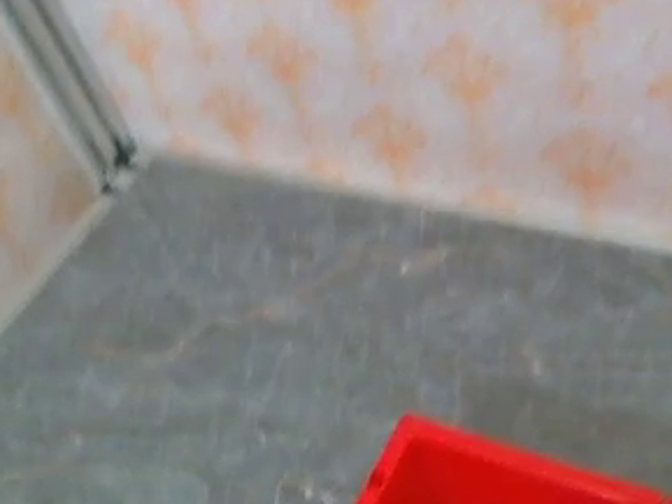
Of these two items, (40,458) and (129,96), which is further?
(129,96)

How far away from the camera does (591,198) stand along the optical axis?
1.912 feet

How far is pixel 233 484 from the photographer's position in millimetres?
523

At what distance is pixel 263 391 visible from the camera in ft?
1.845

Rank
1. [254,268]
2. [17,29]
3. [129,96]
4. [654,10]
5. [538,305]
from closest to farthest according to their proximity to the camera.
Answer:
[654,10], [538,305], [254,268], [17,29], [129,96]

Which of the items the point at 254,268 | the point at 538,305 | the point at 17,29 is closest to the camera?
the point at 538,305

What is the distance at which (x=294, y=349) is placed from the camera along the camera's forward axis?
1.894 feet

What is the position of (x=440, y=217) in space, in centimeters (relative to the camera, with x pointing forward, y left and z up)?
(62.1, -7.2, 2.4)

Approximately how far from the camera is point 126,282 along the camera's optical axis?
66.4 cm

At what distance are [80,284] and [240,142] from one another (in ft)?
0.550

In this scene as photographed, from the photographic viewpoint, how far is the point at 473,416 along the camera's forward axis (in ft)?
1.669

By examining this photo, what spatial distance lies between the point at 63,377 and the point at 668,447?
0.381 m

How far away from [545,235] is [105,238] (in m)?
0.334

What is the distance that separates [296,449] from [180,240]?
215 mm

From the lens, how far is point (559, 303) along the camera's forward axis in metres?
0.544

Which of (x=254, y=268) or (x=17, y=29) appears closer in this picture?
(x=254, y=268)

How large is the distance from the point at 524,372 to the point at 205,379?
19.9cm

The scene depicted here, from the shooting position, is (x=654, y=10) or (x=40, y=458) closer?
(x=654, y=10)

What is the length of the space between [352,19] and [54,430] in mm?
323

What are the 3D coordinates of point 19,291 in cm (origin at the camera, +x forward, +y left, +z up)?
(68.9, 23.6, -2.9)

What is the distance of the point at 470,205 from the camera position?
0.622 m

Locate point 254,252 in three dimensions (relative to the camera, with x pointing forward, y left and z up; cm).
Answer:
(64.8, 5.7, 0.1)

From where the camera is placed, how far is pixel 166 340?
613mm
